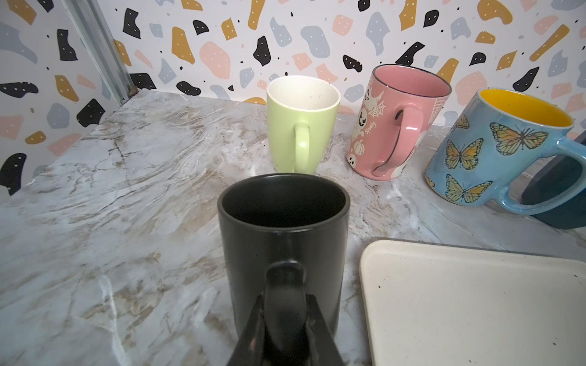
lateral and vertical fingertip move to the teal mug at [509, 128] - right by 22.1 centimeters / up by 5.0 centimeters
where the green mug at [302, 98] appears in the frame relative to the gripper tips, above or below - above
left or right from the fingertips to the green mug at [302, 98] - right
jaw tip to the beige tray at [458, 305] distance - 19.4 centimeters
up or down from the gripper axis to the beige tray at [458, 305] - down
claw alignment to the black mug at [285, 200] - left by 0.1 centimeters / up by 2.1 centimeters
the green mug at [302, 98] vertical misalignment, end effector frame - up by 7.1 centimeters
